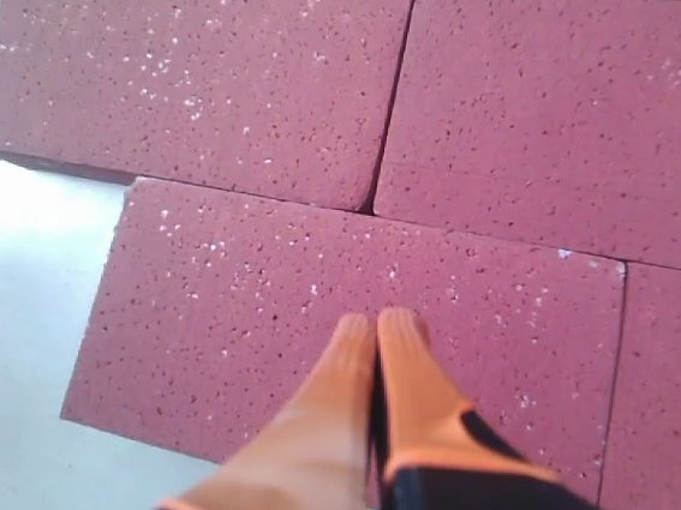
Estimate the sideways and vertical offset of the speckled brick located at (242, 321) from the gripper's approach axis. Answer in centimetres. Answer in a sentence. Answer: Move the gripper 6.2cm to the left and 7.5cm down.
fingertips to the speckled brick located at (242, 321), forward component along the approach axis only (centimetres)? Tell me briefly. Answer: Still 13.5cm.
